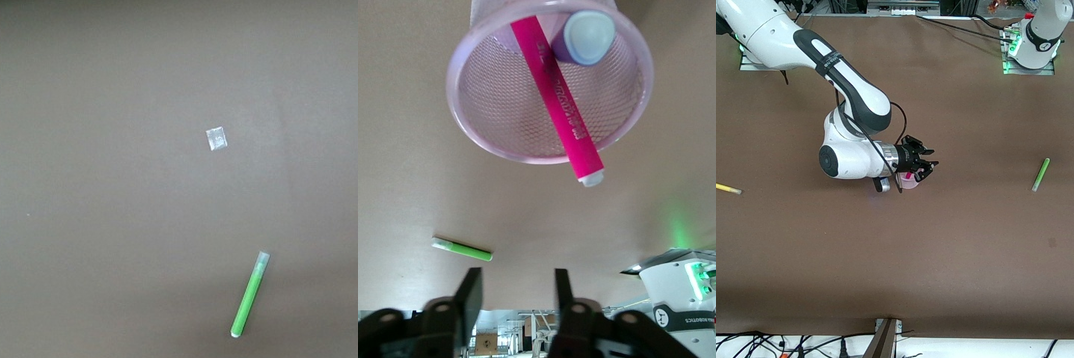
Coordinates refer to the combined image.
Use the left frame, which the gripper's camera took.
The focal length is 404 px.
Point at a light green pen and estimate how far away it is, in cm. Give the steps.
Pixel: (249, 296)
Endpoints: (234, 338), (266, 252)
Size in the image = √((266 − 234)² + (338 − 252)²) = 92 px
Physical size ≈ 13.1 cm
Depth = focal length × physical size / size in the image = 404 × 13.1 / 92 = 57.5 cm
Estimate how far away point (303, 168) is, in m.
0.55
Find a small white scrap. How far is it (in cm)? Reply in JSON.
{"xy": [218, 138], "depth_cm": 55.3}
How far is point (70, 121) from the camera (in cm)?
56.1
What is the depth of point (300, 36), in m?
0.53
